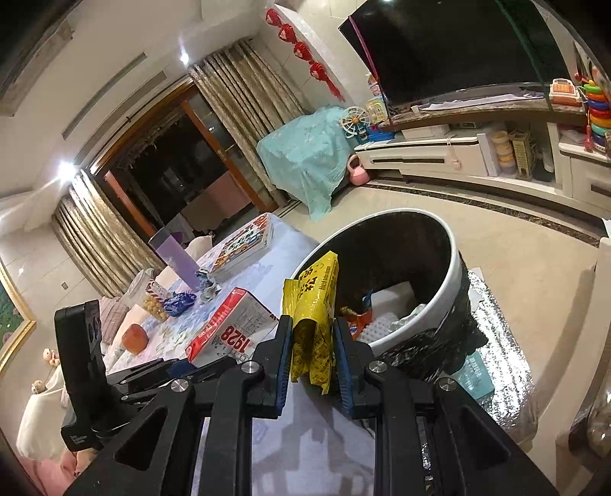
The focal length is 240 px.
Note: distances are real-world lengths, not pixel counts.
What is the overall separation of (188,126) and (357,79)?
8.247ft

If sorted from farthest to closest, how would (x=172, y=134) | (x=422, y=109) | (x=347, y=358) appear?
(x=172, y=134) > (x=422, y=109) > (x=347, y=358)

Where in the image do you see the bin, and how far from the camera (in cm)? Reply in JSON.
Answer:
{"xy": [456, 267], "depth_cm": 16.0}

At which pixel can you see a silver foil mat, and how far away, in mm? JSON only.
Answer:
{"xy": [504, 343], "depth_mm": 295}

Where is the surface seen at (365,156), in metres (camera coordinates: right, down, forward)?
(0.418, -0.817, 1.649)

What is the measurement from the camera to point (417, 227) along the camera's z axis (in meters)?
0.249

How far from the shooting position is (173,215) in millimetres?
3234

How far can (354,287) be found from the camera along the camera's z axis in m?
0.336

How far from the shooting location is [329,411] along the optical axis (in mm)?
179

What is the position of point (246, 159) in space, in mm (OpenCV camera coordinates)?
(-719, -1162, 2395)

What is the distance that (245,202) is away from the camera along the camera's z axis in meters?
3.623

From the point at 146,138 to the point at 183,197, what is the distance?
3.794 feet

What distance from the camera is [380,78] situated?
3.411 ft

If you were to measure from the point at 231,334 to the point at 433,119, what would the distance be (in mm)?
1227

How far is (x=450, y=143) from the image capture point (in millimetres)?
874

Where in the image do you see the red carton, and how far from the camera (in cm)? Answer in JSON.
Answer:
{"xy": [233, 328], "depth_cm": 19.3}

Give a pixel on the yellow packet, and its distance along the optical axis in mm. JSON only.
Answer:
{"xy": [311, 305], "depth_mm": 114}

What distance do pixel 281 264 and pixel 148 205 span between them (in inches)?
144.35

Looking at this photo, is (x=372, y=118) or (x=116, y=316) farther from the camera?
(x=116, y=316)

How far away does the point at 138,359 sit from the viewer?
0.476 m

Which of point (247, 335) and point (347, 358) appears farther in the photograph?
point (247, 335)
